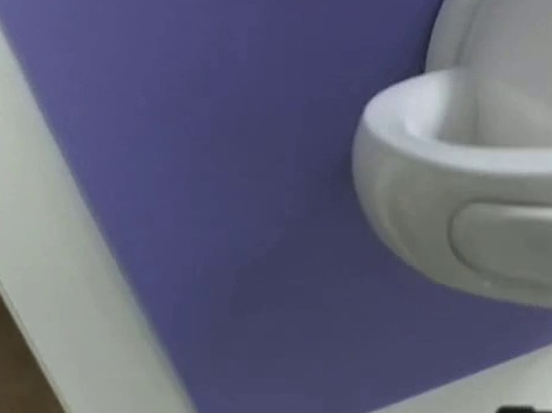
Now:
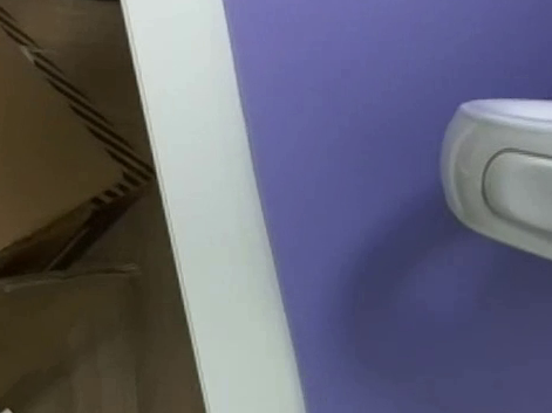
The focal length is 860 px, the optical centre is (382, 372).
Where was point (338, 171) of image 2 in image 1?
[182, 178]
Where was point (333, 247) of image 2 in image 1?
[196, 260]
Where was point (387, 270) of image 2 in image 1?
[261, 271]
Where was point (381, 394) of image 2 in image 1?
[283, 395]
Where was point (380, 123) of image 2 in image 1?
[218, 116]
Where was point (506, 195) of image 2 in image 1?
[485, 251]
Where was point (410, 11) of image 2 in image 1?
out of view
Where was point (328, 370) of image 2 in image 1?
[221, 386]
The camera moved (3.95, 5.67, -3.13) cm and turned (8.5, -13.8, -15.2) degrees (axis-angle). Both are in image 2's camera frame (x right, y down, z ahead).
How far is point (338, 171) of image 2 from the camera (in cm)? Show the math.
Match in image 1: (182, 178)
Lens distortion: small
Without the rotation = (182, 178) rotated by (-8.5, 13.8, 15.2) degrees = (431, 294)
Parallax in y = 294 - 171 = 123 px
Pixels from centre = 294 - 372 = -78 px
Depth = (focal length · move down - pixels from centre · move ahead) / parallax = (860 · 5.67 - (-78) · (-3.13)) / 123 = (4876.2 - 244.14) / 123 = 4632.06 / 123 = 37.7 cm
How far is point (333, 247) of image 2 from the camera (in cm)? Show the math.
Match in image 1: (196, 260)
Lens distortion: small
Without the rotation = (196, 260) rotated by (-8.5, 13.8, 15.2) degrees = (423, 372)
Parallax in y = 372 - 247 = 125 px
Pixels from centre = 372 - 372 = 0 px
Depth = (focal length · move down - pixels from centre · move ahead) / parallax = (860 · 5.67 - 0 · (-3.13)) / 125 = (4876.2 - 0) / 125 = 4876.2 / 125 = 39.0 cm
